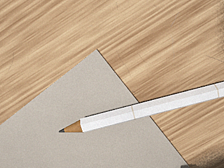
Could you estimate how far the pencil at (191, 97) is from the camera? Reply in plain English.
About 13.1 centimetres.
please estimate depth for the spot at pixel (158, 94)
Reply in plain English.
Looks like 14.0 centimetres.
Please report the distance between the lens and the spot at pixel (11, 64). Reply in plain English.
It's 13.6 centimetres away.
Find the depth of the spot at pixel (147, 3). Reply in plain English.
Somewhere near 12.9 centimetres.
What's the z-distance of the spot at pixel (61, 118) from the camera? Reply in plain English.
That's 14.2 centimetres.
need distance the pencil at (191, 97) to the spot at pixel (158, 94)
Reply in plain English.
Roughly 1.8 centimetres in a straight line.
